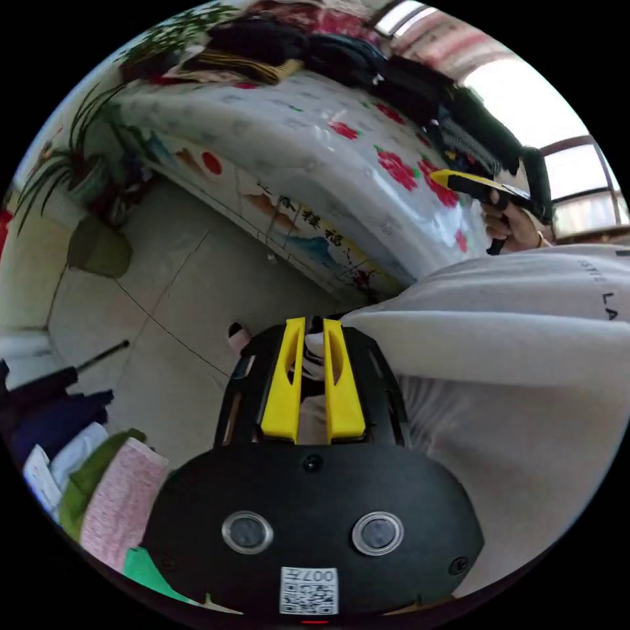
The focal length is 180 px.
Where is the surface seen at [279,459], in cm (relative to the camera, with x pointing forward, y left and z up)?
(4.6, 1.2, -4.3)

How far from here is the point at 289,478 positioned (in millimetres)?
41

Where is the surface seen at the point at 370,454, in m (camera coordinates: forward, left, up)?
(0.047, -0.017, -0.042)

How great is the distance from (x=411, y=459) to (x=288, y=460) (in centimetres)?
3.9

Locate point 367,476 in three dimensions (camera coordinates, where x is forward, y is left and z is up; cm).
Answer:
(4.2, -1.5, -4.7)

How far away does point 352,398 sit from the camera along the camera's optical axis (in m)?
0.072

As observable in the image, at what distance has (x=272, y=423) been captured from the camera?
6.2cm

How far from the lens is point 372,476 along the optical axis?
1.63 inches

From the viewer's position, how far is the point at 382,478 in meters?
0.041

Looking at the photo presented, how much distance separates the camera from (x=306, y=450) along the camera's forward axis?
5.0 cm

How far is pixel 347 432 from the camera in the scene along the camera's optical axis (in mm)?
60

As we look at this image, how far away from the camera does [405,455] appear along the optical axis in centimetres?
4.6

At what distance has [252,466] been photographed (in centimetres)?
4.4

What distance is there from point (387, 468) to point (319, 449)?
2.2 cm
